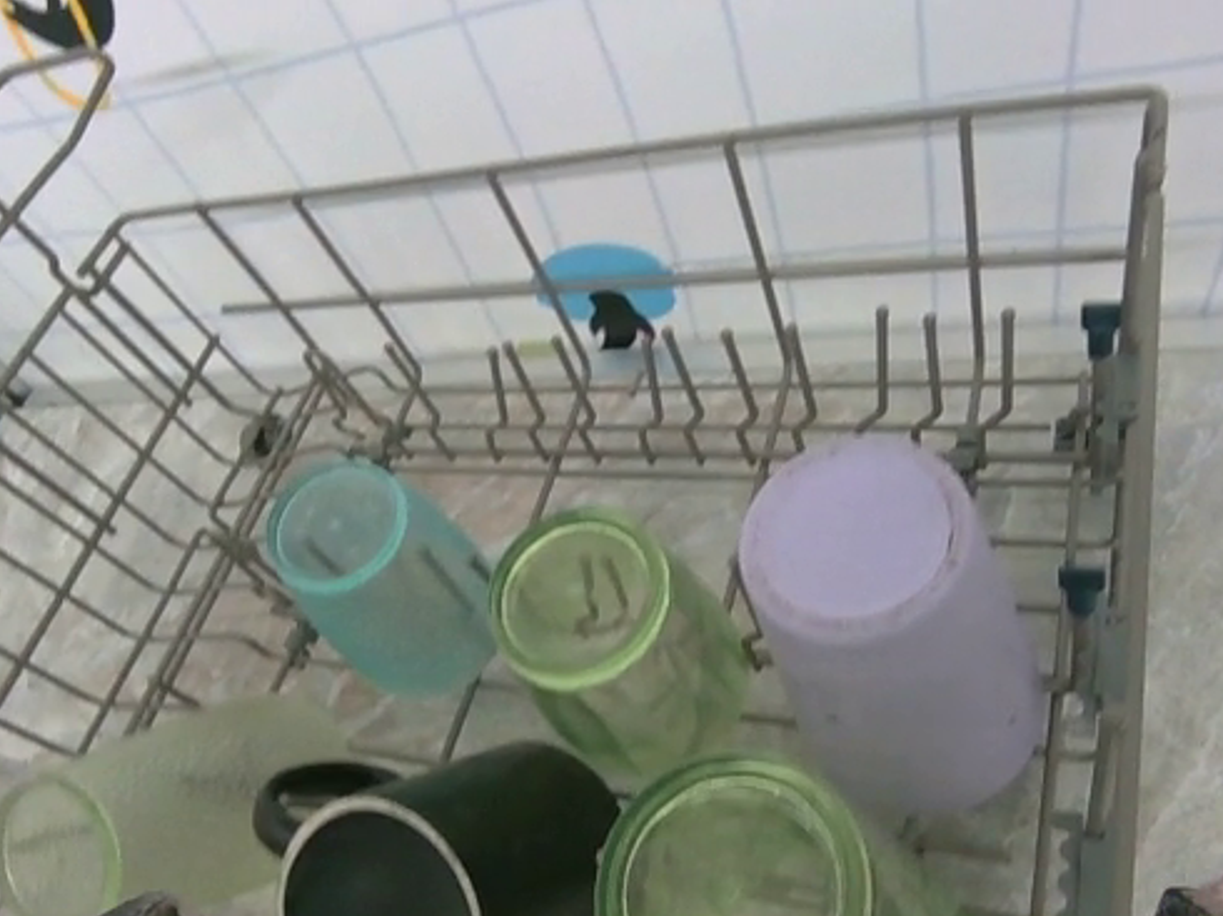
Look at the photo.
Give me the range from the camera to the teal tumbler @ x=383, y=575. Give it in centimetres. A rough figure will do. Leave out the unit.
35
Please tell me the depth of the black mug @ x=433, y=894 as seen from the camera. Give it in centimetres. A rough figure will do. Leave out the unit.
29
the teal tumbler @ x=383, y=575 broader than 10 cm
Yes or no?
no
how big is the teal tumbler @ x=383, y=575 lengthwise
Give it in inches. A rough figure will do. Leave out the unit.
4
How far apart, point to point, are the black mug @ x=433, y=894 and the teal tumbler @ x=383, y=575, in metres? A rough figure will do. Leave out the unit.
0.12
